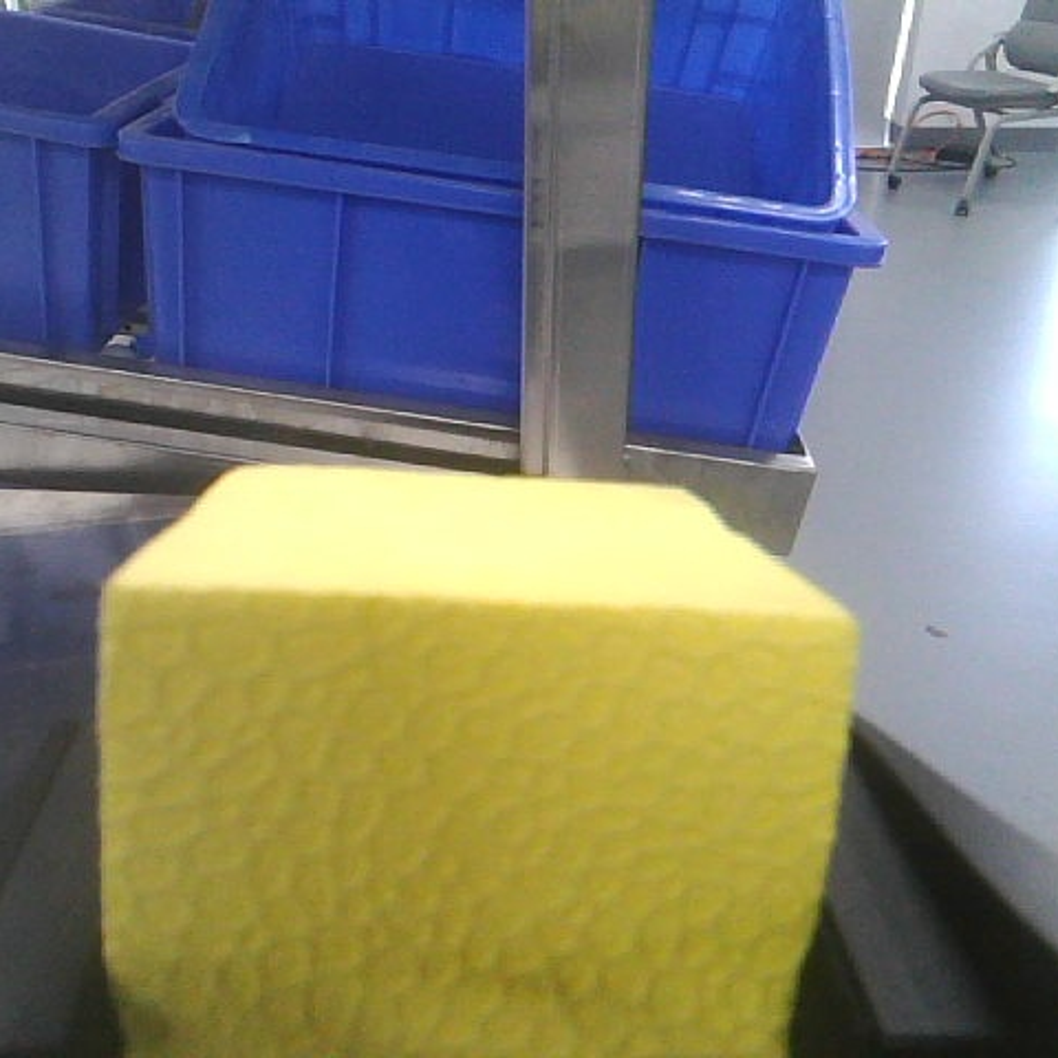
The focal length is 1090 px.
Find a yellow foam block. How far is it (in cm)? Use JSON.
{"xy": [470, 754], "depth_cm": 8.1}
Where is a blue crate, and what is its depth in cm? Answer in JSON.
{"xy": [349, 276], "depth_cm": 70.9}
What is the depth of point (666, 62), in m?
1.011
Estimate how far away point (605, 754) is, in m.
0.081
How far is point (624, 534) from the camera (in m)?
0.096
